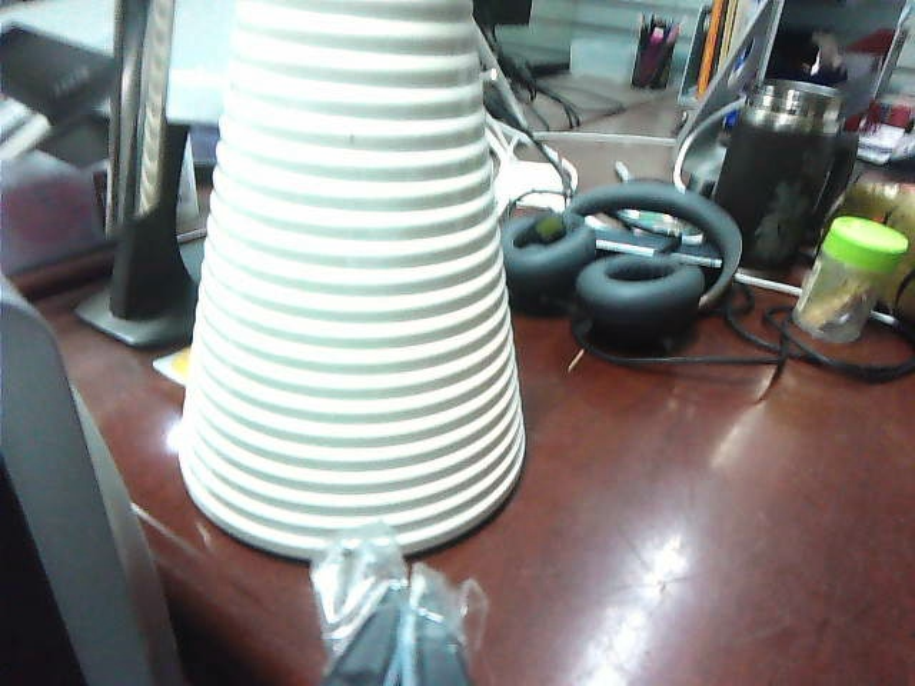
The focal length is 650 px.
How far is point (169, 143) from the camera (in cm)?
37.4
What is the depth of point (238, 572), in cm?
26.6
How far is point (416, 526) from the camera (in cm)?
27.1
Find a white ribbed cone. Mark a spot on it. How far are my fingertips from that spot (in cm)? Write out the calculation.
Where the fingertips would meet: at (406, 604), depth: about 9.5 cm
White ribbed cone: at (358, 273), depth: about 23.5 cm
Forward = object depth - fingertip depth = 23.5 - 9.5 = 14.0 cm
Right of the fingertips: about -3.1 cm
Down from the fingertips: about -6.4 cm
Straight-line distance = sqrt(forward^2 + right^2 + down^2) = sqrt(14.0^2 + (-3.1)^2 + (-6.4)^2) = 15.7 cm
